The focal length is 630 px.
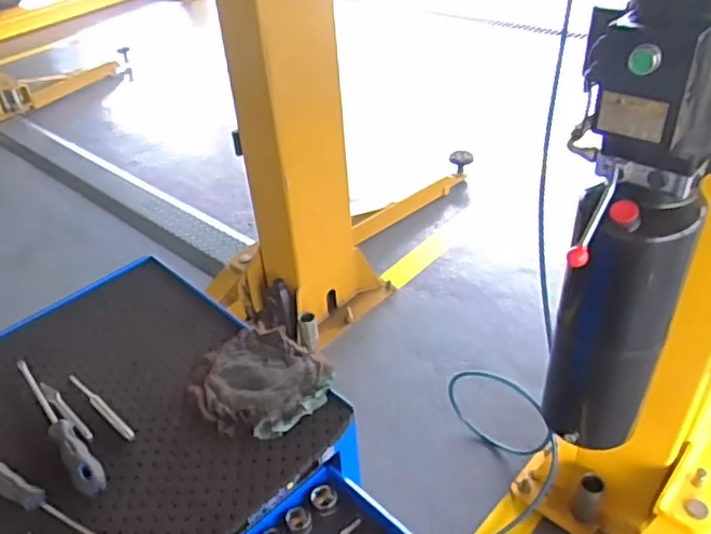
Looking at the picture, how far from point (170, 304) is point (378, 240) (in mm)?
1615

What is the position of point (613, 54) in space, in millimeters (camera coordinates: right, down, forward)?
(331, -274, 835)

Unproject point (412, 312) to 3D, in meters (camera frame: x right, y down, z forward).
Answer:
(0.187, 0.154, 2.110)

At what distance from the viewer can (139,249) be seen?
2.462 metres

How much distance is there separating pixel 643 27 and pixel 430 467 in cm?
135.4

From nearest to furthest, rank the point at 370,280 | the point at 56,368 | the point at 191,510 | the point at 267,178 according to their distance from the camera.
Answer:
the point at 191,510, the point at 56,368, the point at 267,178, the point at 370,280

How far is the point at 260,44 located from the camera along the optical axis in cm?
158.3

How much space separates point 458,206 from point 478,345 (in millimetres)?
956

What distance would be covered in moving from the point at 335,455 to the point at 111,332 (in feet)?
1.193

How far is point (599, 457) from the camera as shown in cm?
146.3

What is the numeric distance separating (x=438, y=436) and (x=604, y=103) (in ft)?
4.102

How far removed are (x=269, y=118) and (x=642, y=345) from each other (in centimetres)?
107.8

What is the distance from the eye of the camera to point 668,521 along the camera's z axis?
1.377 metres

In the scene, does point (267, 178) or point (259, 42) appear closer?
point (259, 42)

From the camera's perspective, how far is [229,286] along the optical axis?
2146mm

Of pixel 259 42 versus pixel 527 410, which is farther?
pixel 527 410

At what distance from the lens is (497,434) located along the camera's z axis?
1773 millimetres

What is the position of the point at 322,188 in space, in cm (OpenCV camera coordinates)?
(-10.4, -24.2, 194.9)

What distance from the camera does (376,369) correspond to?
2.041m

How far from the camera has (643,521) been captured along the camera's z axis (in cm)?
146.8

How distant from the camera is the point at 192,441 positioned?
0.692 meters

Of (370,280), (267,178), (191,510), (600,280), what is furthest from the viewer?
(370,280)

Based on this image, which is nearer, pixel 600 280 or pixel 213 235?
pixel 600 280
